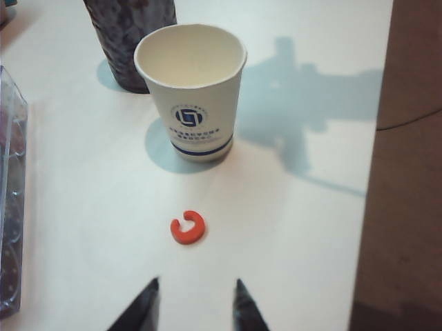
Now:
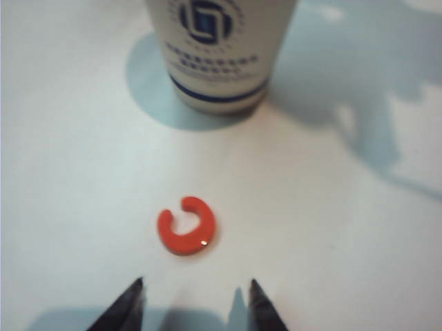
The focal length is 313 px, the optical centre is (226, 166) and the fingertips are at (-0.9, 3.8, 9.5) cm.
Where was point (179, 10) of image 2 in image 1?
[175, 113]
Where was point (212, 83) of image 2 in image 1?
[196, 145]
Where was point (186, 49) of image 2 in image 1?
[180, 130]
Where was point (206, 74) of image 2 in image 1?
[192, 141]
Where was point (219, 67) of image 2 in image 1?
[199, 137]
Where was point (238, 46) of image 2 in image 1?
[207, 125]
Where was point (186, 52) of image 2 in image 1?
[180, 131]
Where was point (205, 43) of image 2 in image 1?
[190, 126]
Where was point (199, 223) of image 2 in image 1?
[195, 225]
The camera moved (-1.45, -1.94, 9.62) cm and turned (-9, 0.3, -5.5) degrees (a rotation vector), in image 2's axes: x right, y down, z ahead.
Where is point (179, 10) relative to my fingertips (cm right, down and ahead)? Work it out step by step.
Same point in image 1: (175, 113)
Lens distortion: small
With the camera's turn undone = (175, 113) rotated by (9, -0.3, 5.5) degrees = (179, 56)
Parallax in y = 56 − 10 = 46 px
Pixels from centre = 56 − 166 = -110 px
Depth = (focal length × move down − pixels from centre × move ahead) / parallax = (313 × (-1.94) − (-110) × 9.62) / 46 = (-607.22 − (-1058.2)) / 46 = 450.98 / 46 = 9.8 cm
Right of the camera = (x − centre x) × depth / focal length = (179 − 226) × 9.8 / 313 = -1.5 cm
Down from the camera = (y − centre y) × depth / focal length = (10 − 166) × 9.8 / 313 = -4.9 cm
Offset = (right, down, depth) − fingertips = (-1.5, -4.9, 9.8) − (-0.9, 3.8, 9.5) = (-0.6, -8.7, 0.3) cm
Between the fingers? no
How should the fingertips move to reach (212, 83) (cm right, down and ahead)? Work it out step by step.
Same point in image 1: (196, 145)
Lens distortion: small
With the camera's turn undone = (196, 145) rotated by (9, -0.3, 5.5) degrees = (198, 92)
Parallax in x = 198 − 212 = -14 px
Pixels from centre = 198 − 226 = -28 px
Depth = (focal length × move right − pixels from centre × move ahead) / parallax = (313 × (-1.45) − (-28) × 9.62) / (-14) = (-453.85 − (-269.36)) / (-14) = -184.49 / (-14) = 13.2 cm
Right of the camera = (x − centre x) × depth / focal length = (212 − 226) × 13.2 / 313 = -0.6 cm
Down from the camera = (y − centre y) × depth / focal length = (83 − 166) × 13.2 / 313 = -3.5 cm
Offset = (right, down, depth) − fingertips = (-0.6, -3.5, 13.2) − (-0.9, 3.8, 9.5) = (0.3, -7.3, 3.7) cm
Between the fingers? no
